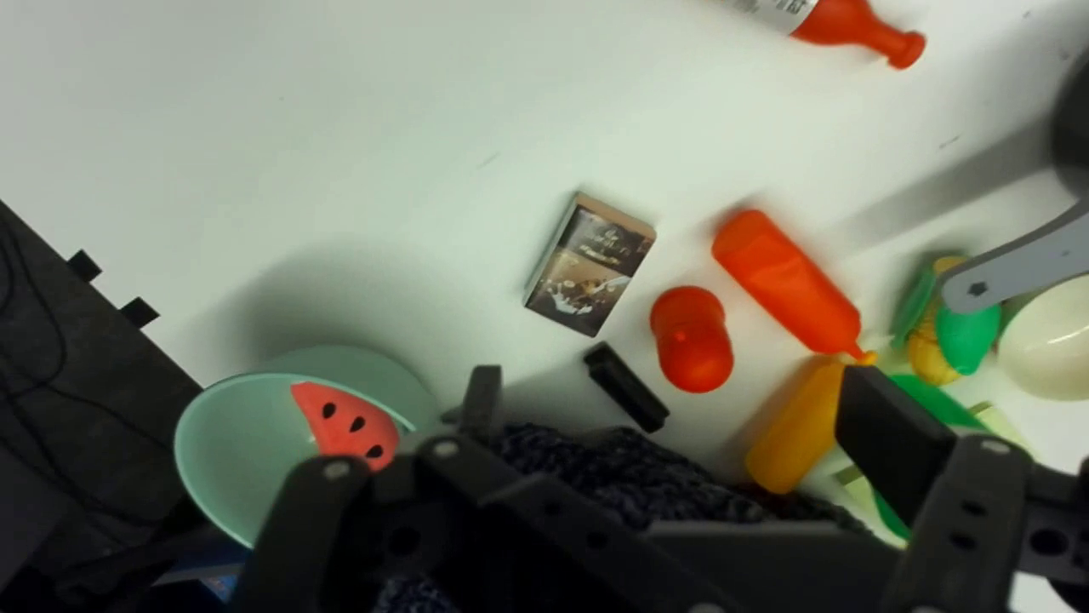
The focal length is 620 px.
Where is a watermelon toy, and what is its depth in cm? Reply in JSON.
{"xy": [353, 428], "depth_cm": 39.7}
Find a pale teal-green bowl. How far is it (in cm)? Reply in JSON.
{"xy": [243, 439], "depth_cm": 40.3}
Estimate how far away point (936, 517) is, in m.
0.090
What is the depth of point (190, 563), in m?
0.856
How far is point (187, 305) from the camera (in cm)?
41.5
